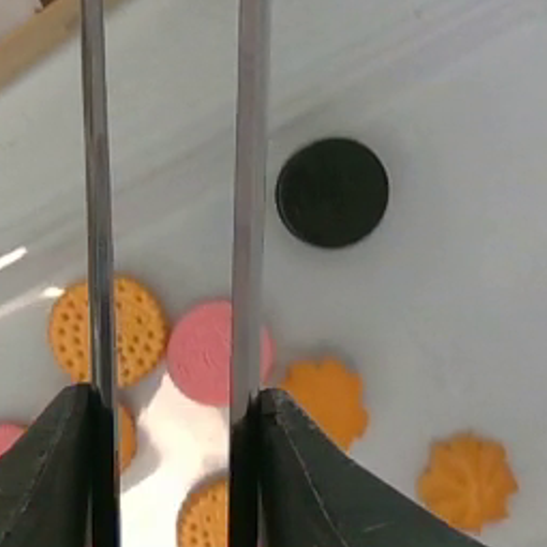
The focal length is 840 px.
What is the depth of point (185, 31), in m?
0.350
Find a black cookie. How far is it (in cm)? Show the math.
Location: (333, 185)
Edge pixels: (281, 219), (383, 168)
Span in pixels = √((383 - 281)² + (219 - 168)²) = 114 px
Real span ≈ 4.7 cm
Depth = focal length · real span / span in pixels = 840 · 4.7 / 114 = 34.6 cm
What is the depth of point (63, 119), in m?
0.350
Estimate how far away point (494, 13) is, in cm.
35.6
